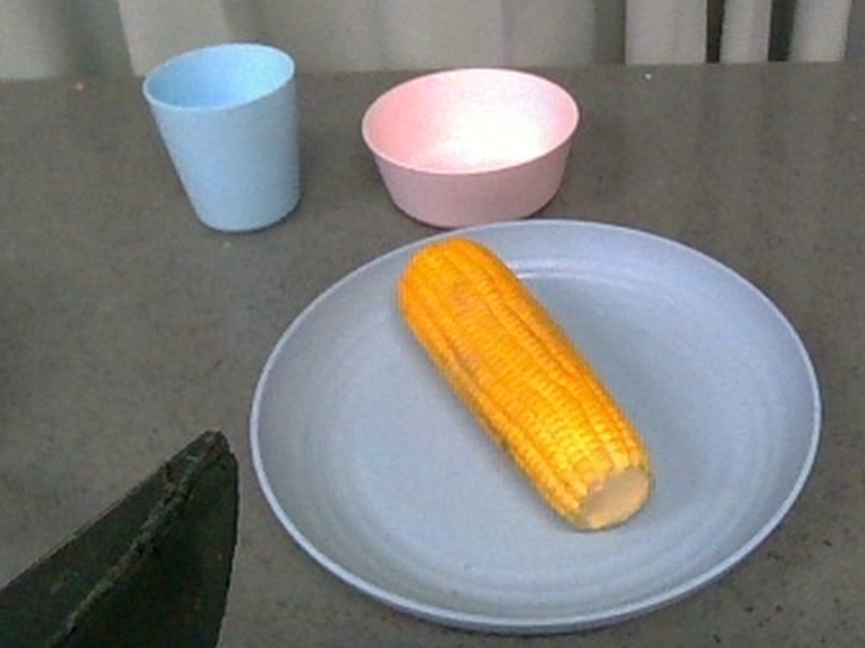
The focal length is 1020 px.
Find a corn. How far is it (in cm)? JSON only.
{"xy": [475, 317], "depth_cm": 41.0}
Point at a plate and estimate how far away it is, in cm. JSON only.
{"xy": [384, 478], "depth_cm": 39.7}
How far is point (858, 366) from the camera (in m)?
0.456
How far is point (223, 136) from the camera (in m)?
0.511
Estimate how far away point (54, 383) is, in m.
0.451
